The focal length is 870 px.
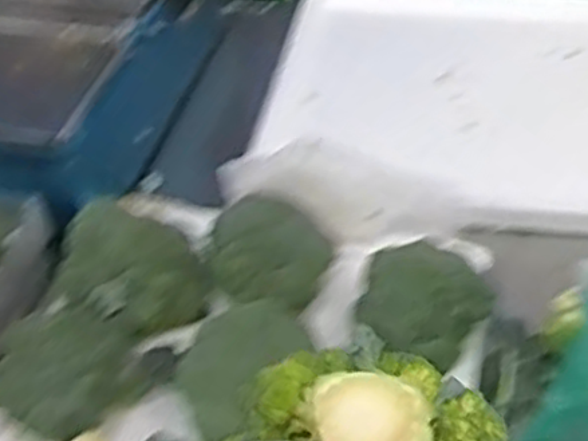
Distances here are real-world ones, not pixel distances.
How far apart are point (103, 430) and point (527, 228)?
1.522 ft

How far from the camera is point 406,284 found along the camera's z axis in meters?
0.763

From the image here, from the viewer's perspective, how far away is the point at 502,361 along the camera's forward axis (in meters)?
0.796

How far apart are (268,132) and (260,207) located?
8.12 inches

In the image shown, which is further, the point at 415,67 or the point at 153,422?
the point at 415,67

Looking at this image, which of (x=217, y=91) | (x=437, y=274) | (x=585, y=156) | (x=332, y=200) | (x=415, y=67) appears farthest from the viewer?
(x=217, y=91)

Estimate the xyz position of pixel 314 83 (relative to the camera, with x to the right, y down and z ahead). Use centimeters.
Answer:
(2.5, -16.7, 106.6)

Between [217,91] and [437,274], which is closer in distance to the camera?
[437,274]

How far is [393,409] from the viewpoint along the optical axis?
37.2 centimetres

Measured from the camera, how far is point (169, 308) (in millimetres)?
833

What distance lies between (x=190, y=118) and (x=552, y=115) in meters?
0.457

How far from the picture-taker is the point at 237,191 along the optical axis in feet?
2.908

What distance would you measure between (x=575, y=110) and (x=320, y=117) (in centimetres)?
30.1

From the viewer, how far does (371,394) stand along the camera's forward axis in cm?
37.8

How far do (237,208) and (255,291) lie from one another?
0.303 ft

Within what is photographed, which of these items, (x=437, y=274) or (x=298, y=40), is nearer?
(x=437, y=274)

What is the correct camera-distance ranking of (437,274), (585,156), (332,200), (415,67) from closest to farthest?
1. (437,274)
2. (332,200)
3. (585,156)
4. (415,67)

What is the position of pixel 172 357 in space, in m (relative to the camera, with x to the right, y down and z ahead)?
(-0.106, 0.120, 0.794)

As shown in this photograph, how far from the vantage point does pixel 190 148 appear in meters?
1.125

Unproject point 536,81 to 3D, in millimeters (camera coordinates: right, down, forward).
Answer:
(297, -171, 1040)

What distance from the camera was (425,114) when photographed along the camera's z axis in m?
1.030

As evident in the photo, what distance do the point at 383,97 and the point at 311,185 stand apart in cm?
24.4

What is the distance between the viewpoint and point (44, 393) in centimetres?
74.2
